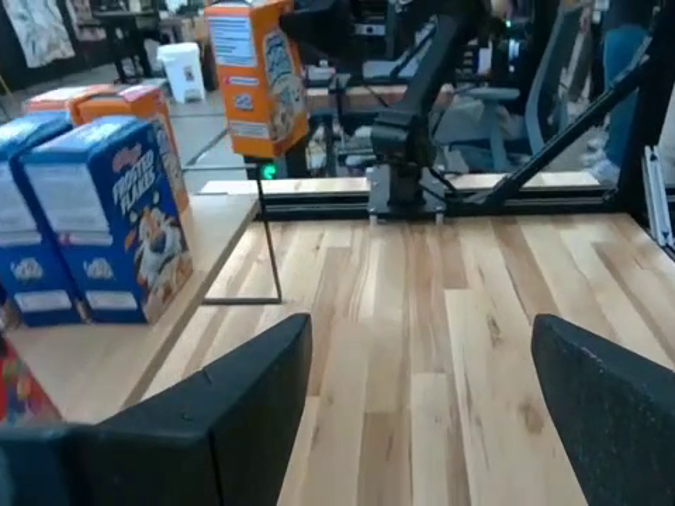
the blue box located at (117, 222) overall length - 0.128 m
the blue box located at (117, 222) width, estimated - 0.078 m
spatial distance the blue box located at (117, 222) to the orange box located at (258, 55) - 0.173 m
